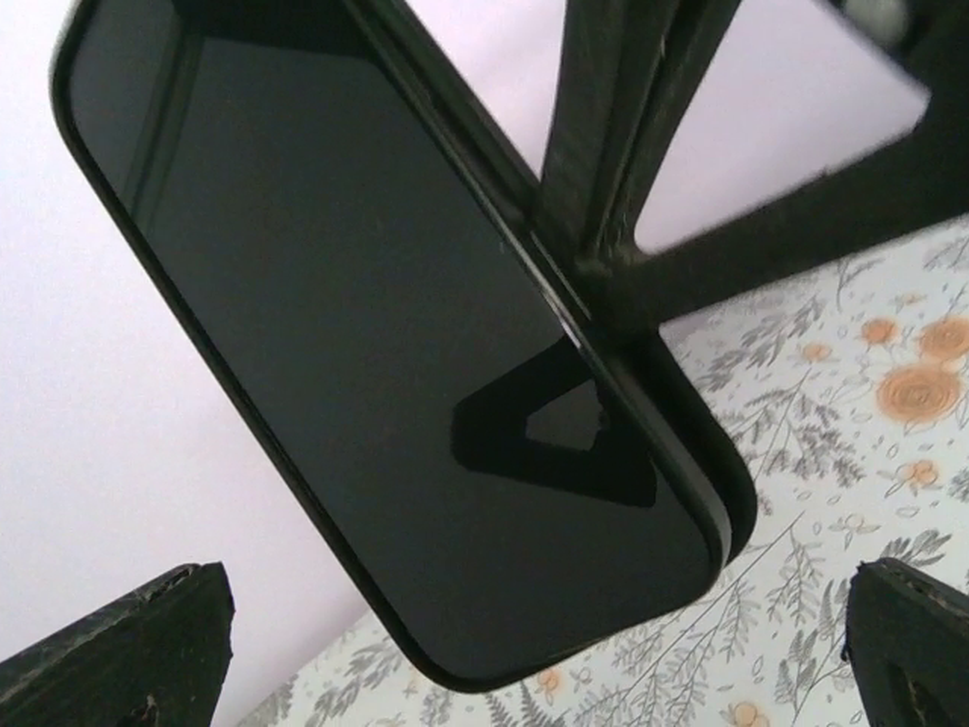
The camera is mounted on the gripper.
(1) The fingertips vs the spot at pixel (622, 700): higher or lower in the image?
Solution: higher
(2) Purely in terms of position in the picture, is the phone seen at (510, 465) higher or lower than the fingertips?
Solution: higher
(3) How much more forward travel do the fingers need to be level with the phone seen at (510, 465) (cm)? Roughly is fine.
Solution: 2 cm
